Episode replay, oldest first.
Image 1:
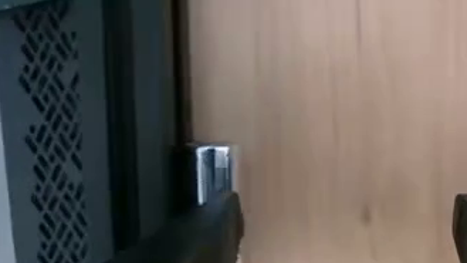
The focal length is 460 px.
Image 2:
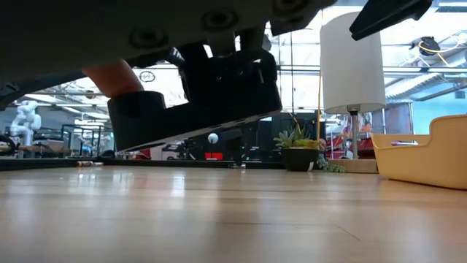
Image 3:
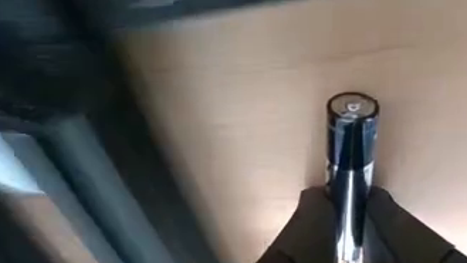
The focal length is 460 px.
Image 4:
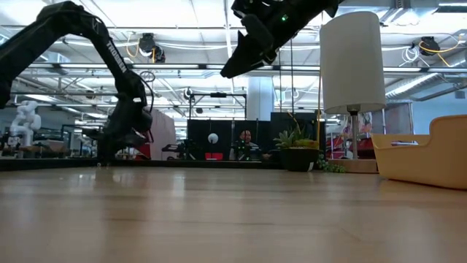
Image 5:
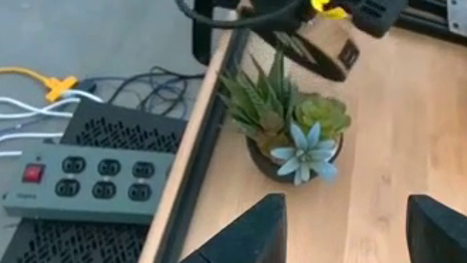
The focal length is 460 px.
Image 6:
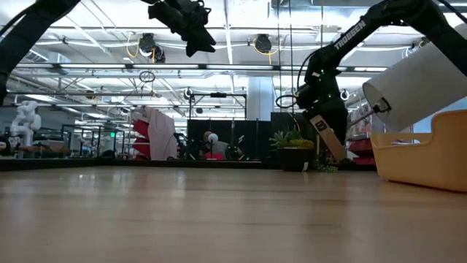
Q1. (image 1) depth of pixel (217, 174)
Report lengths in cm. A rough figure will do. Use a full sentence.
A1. The depth of pixel (217, 174) is 11cm.

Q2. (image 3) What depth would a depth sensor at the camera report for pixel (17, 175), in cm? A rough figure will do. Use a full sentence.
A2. The depth of pixel (17, 175) is 10cm.

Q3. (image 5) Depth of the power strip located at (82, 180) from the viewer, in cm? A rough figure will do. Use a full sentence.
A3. From where the picture was taken, the power strip located at (82, 180) is about 73cm away.

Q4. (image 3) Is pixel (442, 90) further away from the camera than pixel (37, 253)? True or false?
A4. false

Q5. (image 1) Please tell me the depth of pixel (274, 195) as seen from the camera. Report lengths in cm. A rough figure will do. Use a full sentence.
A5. Pixel (274, 195) appears at a camera distance of 12cm.

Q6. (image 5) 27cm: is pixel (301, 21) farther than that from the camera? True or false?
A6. true

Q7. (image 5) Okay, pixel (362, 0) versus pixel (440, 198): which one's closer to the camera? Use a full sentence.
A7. Comparing pixel (362, 0) with pixel (440, 198), the nearer to the camera is pixel (362, 0).

